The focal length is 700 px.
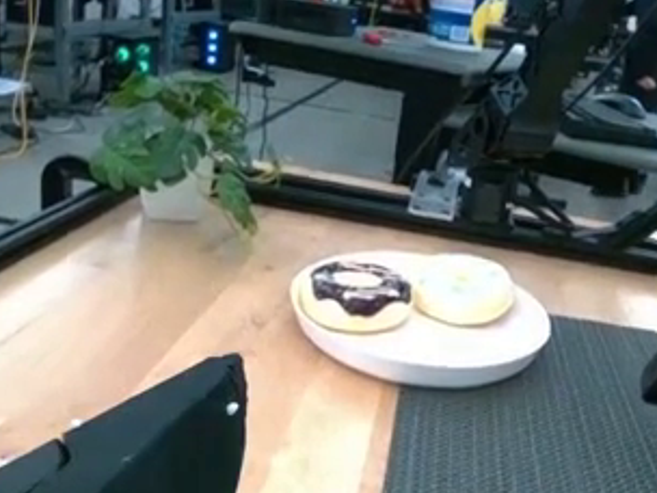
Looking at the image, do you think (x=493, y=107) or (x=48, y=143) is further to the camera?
(x=48, y=143)

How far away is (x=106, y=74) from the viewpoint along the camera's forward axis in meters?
4.705

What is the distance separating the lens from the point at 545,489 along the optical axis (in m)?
0.374

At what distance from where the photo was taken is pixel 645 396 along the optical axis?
38.0 cm

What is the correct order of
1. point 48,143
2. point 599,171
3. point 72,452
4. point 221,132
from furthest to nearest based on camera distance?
point 48,143 → point 599,171 → point 221,132 → point 72,452

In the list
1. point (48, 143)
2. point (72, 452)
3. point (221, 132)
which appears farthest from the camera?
point (48, 143)

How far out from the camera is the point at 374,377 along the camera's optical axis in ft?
1.541

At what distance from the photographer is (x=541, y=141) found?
0.687 meters

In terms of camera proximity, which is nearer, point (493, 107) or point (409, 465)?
point (409, 465)

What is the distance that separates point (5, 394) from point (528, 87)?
49.6 centimetres

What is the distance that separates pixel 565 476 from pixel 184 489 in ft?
1.148

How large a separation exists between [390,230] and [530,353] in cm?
28.3

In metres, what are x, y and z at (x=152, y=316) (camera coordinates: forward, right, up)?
(0.519, -0.123, -0.050)

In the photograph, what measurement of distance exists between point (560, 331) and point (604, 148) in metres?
0.537

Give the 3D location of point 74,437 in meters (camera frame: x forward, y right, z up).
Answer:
(0.080, -0.027, -0.021)

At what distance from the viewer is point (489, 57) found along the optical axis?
1.199m

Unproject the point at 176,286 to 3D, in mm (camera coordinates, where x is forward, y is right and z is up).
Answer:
(568, -117, -31)

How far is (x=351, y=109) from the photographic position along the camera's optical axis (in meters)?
4.129

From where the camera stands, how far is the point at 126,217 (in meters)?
0.697

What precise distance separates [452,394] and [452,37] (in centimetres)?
96.4

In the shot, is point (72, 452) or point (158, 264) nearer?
point (72, 452)

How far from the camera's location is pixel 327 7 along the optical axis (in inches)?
46.70

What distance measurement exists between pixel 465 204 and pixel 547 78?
0.168 metres
